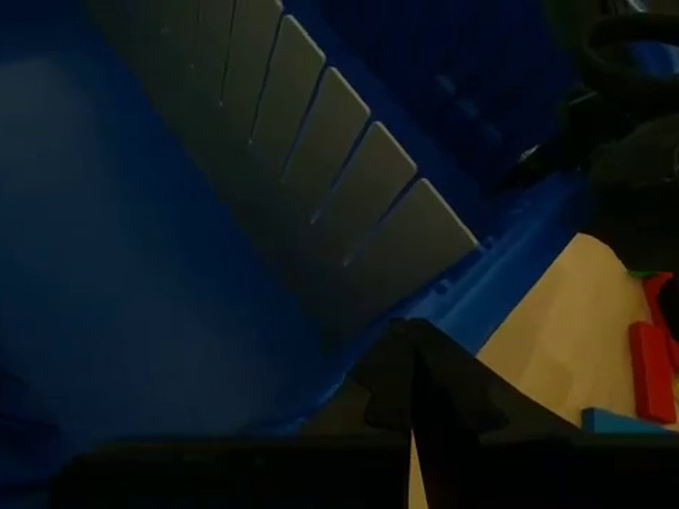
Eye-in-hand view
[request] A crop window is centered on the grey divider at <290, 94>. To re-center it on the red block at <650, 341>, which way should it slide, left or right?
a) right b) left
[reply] a)
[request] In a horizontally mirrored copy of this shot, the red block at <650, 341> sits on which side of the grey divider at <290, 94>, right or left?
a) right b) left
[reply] b)
